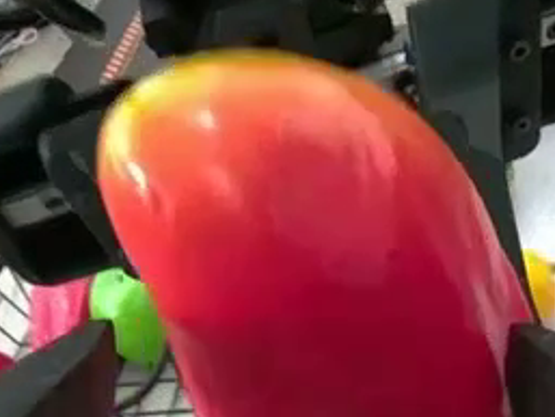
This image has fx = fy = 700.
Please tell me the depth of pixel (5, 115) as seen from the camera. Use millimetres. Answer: 171 mm
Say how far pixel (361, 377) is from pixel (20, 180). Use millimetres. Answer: 113 mm
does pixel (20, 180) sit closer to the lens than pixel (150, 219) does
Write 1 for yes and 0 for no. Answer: 0
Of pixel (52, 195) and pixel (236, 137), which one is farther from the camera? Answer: pixel (52, 195)
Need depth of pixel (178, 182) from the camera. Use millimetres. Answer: 98 mm
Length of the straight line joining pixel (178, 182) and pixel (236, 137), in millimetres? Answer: 10 mm
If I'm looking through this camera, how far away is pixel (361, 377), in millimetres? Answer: 101 mm
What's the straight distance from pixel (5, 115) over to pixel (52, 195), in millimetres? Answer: 24 mm
